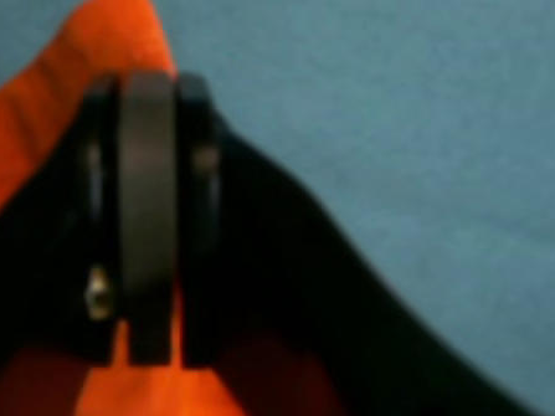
the table at (363, 22) camera distance (inches):
8.9
the spot at (496, 87) z distance from camera (inches):
9.1
the spot at (503, 10) ↔ the table at (363, 22) distance (inches):
1.8
viewer distance to the spot at (189, 56) (inches):
8.4
